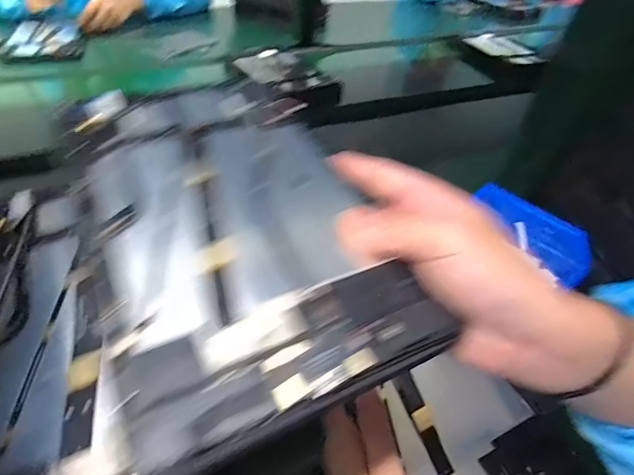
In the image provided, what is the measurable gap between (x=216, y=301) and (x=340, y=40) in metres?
1.854

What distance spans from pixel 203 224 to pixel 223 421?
0.100 meters

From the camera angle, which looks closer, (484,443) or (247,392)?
(247,392)

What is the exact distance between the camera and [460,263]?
0.591 ft

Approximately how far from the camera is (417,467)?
0.311m

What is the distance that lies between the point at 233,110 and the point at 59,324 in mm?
177

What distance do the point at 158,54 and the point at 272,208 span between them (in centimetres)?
95.8

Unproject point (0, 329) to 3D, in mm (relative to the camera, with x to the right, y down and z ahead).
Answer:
(-171, 50, 206)

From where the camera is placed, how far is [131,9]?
3.443 ft

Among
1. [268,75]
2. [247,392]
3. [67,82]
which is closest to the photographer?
[247,392]

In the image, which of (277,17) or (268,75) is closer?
(268,75)

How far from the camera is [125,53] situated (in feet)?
3.789

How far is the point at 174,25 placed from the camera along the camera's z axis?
3.876 ft

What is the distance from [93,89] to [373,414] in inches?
50.02

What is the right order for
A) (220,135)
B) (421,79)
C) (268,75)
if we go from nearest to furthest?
(220,135) → (268,75) → (421,79)

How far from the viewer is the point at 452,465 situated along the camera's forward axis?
0.315m

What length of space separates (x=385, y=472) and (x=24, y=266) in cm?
26.2

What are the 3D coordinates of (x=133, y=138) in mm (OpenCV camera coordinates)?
(-115, -62, 244)

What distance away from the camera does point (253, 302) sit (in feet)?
0.589

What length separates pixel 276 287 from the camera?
0.187 metres

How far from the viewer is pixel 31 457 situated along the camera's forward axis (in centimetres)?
16.8

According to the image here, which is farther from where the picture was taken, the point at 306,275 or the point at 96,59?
the point at 96,59

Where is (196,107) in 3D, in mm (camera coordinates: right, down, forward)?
(-86, -92, 278)
